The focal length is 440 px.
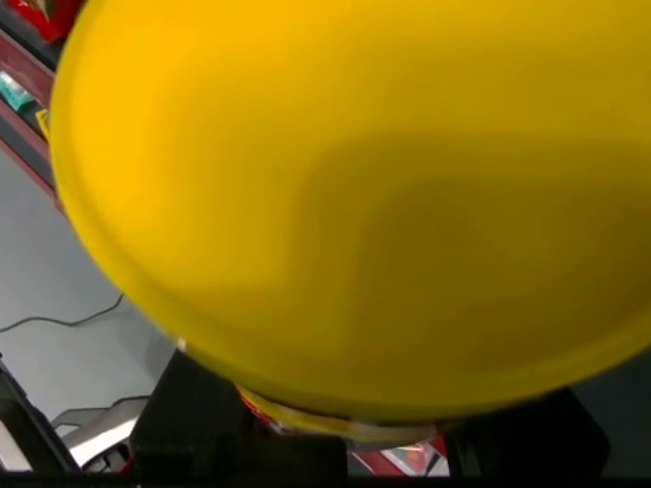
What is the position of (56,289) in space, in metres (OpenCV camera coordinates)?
(-0.796, 0.135, 1.287)

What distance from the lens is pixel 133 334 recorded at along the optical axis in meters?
1.225

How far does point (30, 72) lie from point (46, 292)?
3.510 feet

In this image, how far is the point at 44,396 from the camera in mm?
1176

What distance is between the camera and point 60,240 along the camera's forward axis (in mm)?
1353

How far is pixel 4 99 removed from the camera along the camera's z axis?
0.970 m

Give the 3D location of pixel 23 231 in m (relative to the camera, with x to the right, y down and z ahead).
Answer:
(-0.951, -0.040, 1.366)

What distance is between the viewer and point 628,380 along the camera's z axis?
28.2 cm

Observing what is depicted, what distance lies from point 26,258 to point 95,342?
0.372 metres

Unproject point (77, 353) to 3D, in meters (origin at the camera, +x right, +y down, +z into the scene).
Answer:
(-0.689, 0.305, 1.215)

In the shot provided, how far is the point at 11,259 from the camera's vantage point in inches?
52.16

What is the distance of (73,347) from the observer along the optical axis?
1.222 m

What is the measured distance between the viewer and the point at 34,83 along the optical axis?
1.370 feet

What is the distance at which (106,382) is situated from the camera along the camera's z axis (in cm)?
117.6
